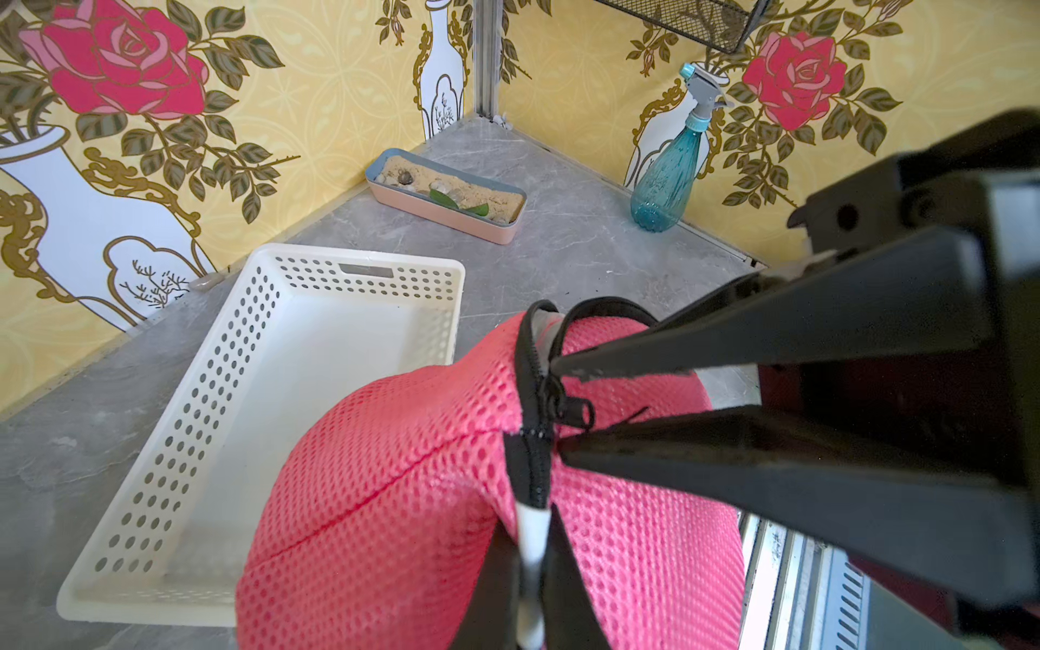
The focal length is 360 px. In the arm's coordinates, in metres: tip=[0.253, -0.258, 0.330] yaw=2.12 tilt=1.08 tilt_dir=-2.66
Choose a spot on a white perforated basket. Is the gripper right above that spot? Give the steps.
White perforated basket: pixel (359, 255)
Going straight down, the gripper lands at: (485, 569)
Offset right in the image ~ -0.176 m
Offset up in the image ~ 0.308 m
Image right, in the arm's axes = (cos(yaw), sin(yaw)) = (cos(2.12), sin(2.12)) = (-0.522, 0.853)
Image up, in the arm's axes = (-sin(yaw), cos(yaw)) = (-0.853, -0.522)
Move = offset right * image right + offset up * image up = -0.176 * (-0.522, 0.853) + 0.308 * (-0.853, -0.522) = (-0.171, -0.311) m
Goal = tip + move = (0.253, -0.258) + (-0.171, -0.311) = (0.082, -0.569) m
Length of the move = sqrt((-0.171)**2 + (-0.311)**2) = 0.355 m
Lined up (within 0.02 m)? 0.355 >= 0.02, so no
